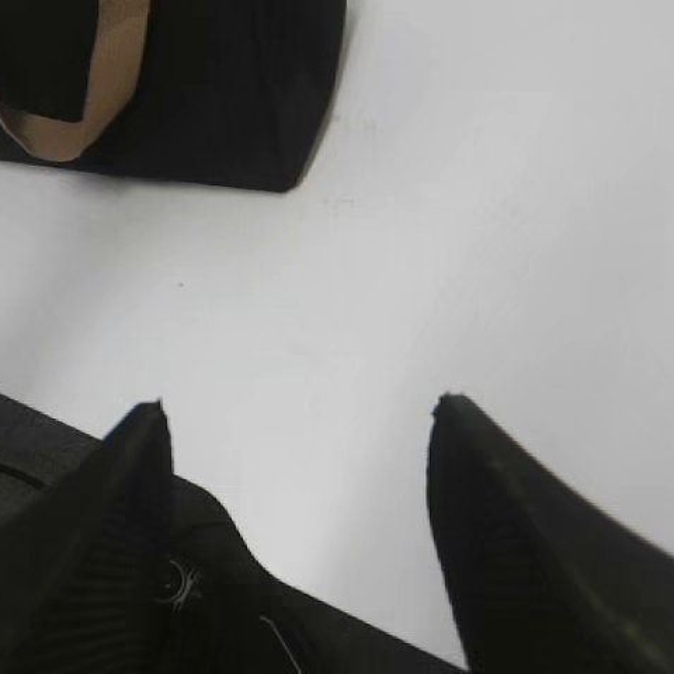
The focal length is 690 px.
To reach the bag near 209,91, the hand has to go left.
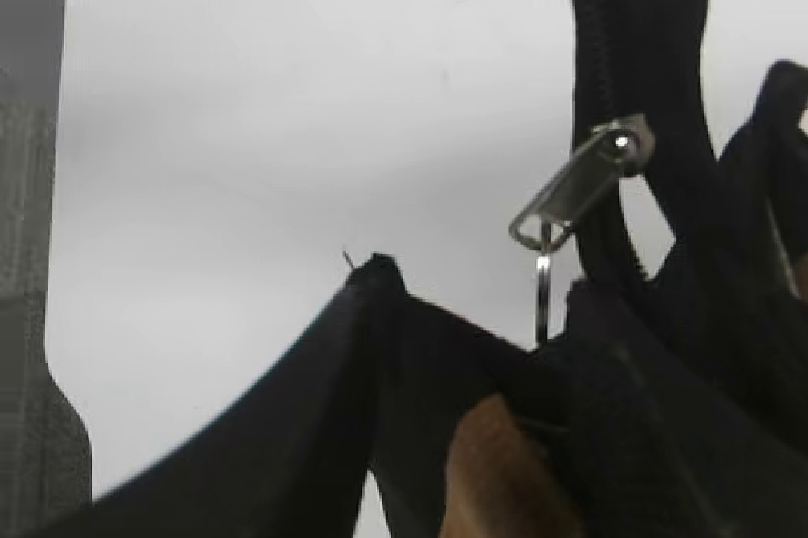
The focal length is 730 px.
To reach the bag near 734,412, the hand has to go right.
